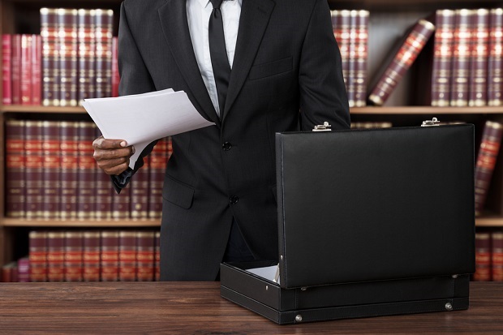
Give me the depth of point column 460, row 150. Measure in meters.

approx. 1.95 metres

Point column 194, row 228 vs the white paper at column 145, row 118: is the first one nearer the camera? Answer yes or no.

no

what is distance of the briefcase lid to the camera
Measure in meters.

approx. 1.91 metres

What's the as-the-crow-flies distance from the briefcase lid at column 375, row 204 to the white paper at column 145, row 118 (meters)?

approx. 0.54 metres

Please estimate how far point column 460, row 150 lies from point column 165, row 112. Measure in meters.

approx. 0.62 metres

